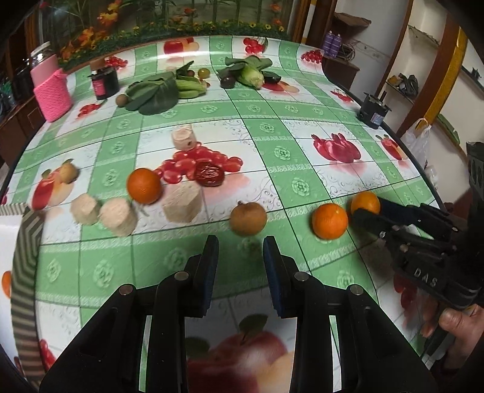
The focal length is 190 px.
Suppose the dark jar and the brown round fruit at (247, 220) switched positions. On which side of the dark jar would the brown round fruit at (247, 220) then be, left or right? left
If a horizontal line swept down the image from its top edge, which would it touch first, the brown round fruit at (247, 220) or the dark jar? the dark jar
If pixels are streamed from the bottom row upward, does the red fruit at (170, 176) arrive before the dark jar? yes
To move the view from the brown round fruit at (247, 220) over to the dark jar, should the frame pan left or right? left
A laser rangefinder at the camera fires one pulse that strikes both the brown round fruit at (247, 220) and the dark jar. Does the reflection off the brown round fruit at (247, 220) come back earlier? yes
